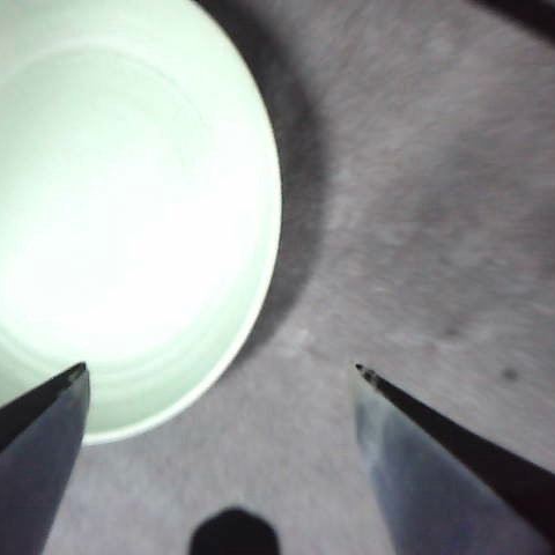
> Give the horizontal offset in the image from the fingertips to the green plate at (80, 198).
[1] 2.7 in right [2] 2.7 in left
2
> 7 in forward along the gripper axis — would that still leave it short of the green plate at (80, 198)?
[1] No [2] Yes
1
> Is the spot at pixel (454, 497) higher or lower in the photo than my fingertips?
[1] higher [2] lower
2
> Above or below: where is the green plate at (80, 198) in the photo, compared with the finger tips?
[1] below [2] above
2
